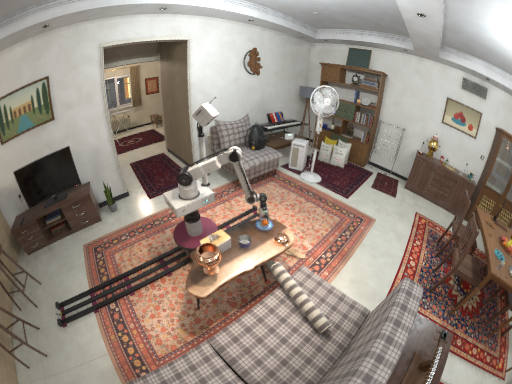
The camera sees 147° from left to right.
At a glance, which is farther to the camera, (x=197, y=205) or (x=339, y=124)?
(x=339, y=124)

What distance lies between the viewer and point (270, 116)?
12.658 ft

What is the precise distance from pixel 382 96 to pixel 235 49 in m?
3.195

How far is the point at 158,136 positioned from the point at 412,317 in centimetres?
668.1

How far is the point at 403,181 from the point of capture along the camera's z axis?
145.44 inches

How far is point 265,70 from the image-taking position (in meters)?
3.646

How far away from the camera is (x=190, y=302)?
152.2cm

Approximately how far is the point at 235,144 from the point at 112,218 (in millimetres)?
2291

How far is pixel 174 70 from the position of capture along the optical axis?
2956 millimetres

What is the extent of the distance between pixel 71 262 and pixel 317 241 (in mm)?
3065

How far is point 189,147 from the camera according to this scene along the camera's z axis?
3.441 metres

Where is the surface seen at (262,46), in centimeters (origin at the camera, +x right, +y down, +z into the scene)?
(13.1, -293.6, 329.5)

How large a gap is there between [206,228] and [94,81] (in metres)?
2.477

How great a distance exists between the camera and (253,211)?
266.3cm

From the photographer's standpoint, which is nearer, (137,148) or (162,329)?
(162,329)

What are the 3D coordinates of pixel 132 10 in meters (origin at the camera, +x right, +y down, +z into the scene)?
(-1.593, -2.341, 1.448)

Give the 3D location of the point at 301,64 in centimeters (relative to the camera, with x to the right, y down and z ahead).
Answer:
(114.7, -321.4, 424.5)

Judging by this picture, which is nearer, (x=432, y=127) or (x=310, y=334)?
(x=310, y=334)

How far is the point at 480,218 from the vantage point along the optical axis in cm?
136.3

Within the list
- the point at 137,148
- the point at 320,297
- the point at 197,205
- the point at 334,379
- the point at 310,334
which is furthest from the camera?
the point at 137,148

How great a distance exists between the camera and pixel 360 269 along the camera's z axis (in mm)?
1860

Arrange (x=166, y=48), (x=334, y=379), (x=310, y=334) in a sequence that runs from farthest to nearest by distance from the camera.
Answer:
(x=166, y=48) → (x=310, y=334) → (x=334, y=379)

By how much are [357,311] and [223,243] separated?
113.4 centimetres
